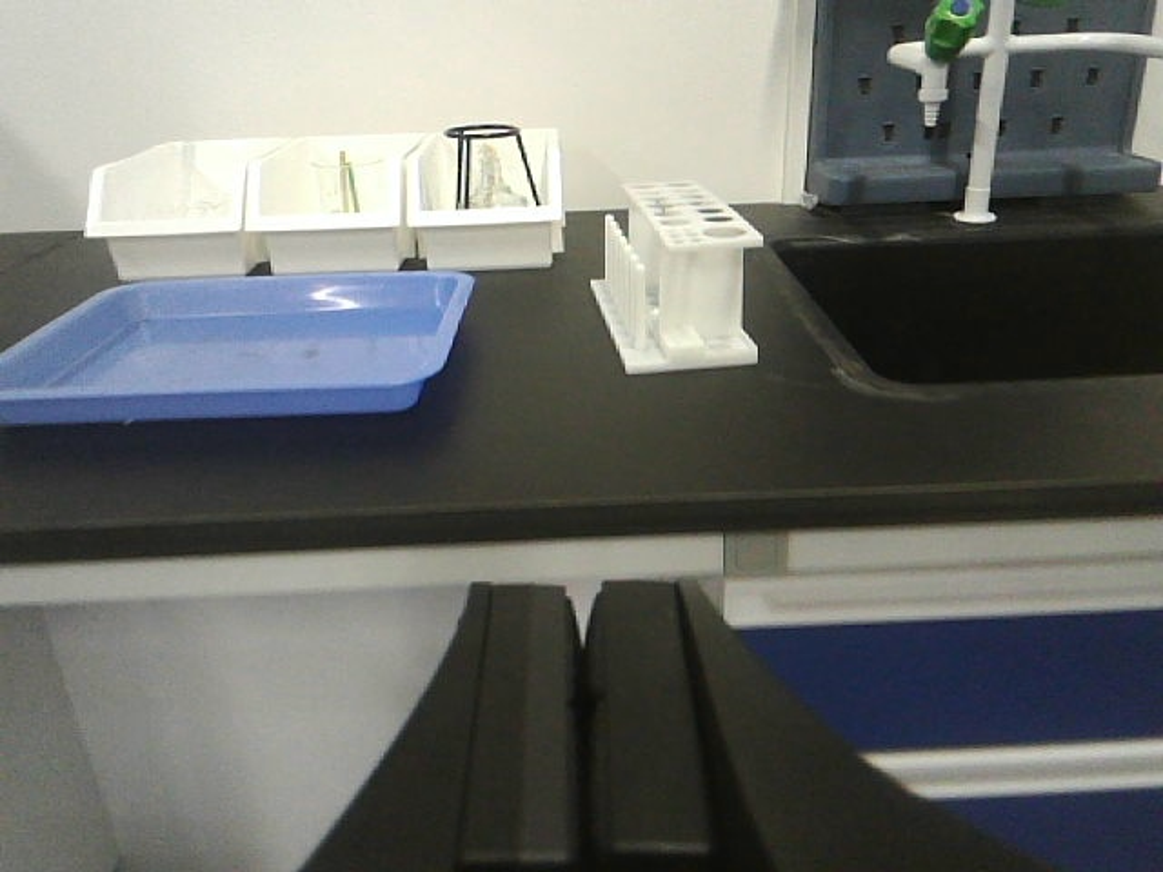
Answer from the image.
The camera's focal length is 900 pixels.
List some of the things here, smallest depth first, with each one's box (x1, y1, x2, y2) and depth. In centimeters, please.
white test tube rack: [592, 182, 763, 374]; 68.3 cm
blue plastic tray: [0, 272, 472, 425]; 74.0 cm
white plastic bin: [405, 129, 563, 269]; 91.8 cm
black wire stand: [443, 124, 542, 209]; 93.3 cm
white lab faucet: [889, 0, 1163, 223]; 95.8 cm
black sink: [774, 231, 1163, 385]; 102.1 cm
white plastic bin: [85, 138, 285, 280]; 103.1 cm
white plastic bin: [245, 133, 423, 272]; 107.7 cm
gray pegboard: [805, 0, 1159, 205]; 112.4 cm

